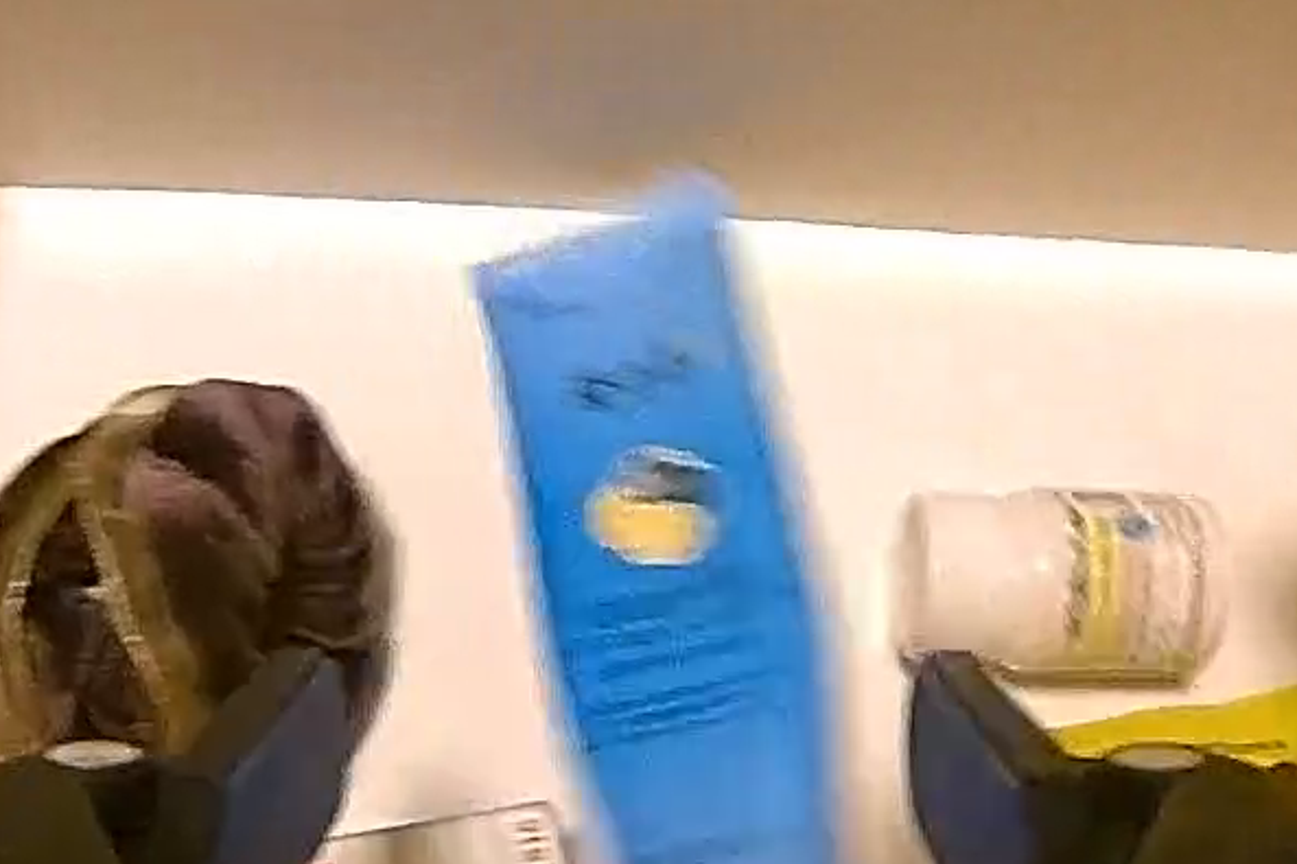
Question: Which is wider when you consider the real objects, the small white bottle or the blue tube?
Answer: blue tube

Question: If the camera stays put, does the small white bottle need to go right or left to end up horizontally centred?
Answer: left

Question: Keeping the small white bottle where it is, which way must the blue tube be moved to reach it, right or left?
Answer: right

